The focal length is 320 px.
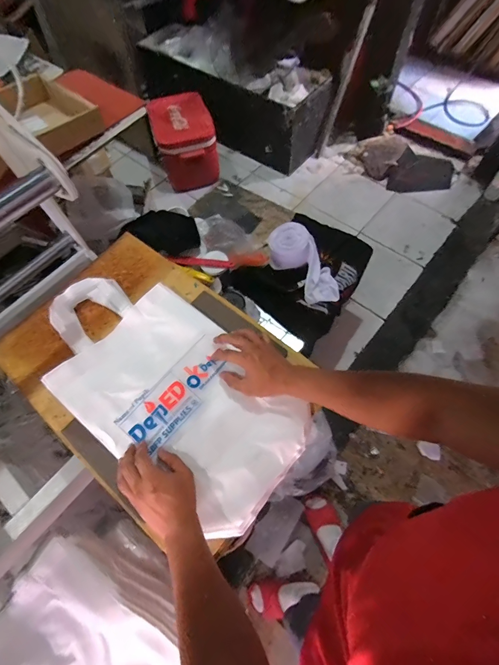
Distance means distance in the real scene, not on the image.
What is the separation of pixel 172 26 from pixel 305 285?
6.321 ft

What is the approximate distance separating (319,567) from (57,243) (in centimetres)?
149.1

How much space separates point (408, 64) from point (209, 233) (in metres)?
2.067

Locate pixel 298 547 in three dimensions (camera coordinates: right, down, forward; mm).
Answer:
(191, 836, 1230)

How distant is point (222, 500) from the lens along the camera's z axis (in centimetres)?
50.8

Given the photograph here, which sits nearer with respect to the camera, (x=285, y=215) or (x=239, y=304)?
(x=239, y=304)

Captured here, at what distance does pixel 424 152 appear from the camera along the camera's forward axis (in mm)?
2066

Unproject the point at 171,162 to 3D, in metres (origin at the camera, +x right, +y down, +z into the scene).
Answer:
(-0.473, -1.039, 1.936)

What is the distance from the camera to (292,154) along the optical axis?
1917 mm

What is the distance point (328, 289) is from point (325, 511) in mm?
894

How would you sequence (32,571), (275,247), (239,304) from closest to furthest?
(32,571), (239,304), (275,247)

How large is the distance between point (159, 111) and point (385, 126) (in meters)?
1.493

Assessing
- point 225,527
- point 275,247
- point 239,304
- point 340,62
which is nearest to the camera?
point 225,527

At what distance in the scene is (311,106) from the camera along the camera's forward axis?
5.873 feet

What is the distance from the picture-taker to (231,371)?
60.8cm

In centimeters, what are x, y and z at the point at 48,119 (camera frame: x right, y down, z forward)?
(-63.4, -67.3, 100.3)

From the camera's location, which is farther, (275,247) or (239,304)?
(275,247)

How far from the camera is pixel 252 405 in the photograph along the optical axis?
22.40 inches

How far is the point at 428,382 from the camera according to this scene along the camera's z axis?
405mm

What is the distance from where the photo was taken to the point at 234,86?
6.093ft

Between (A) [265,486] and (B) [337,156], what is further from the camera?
(B) [337,156]

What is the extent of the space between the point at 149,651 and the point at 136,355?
534 millimetres

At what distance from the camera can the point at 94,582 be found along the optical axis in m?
0.617
